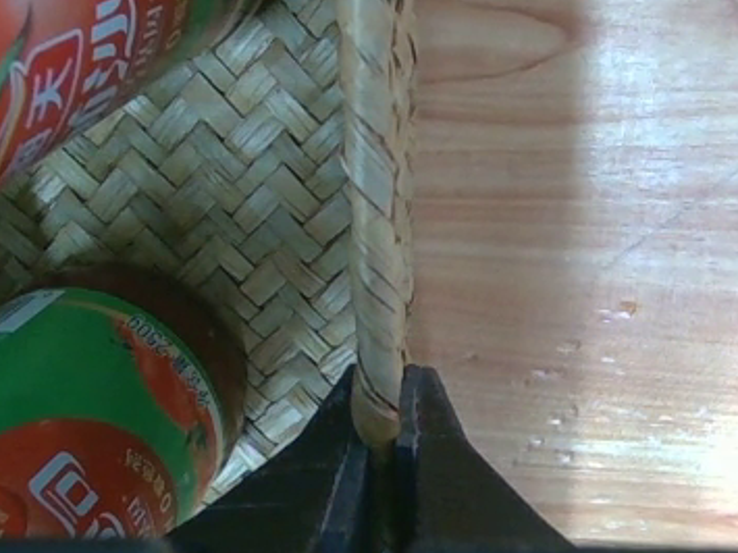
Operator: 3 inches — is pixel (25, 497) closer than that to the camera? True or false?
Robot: false
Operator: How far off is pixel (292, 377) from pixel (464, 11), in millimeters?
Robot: about 81 millimeters
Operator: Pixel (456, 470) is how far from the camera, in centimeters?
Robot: about 9.6 centimeters
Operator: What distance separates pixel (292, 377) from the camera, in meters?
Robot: about 0.185 meters
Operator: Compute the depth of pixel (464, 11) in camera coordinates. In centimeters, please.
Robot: about 15.0 centimeters
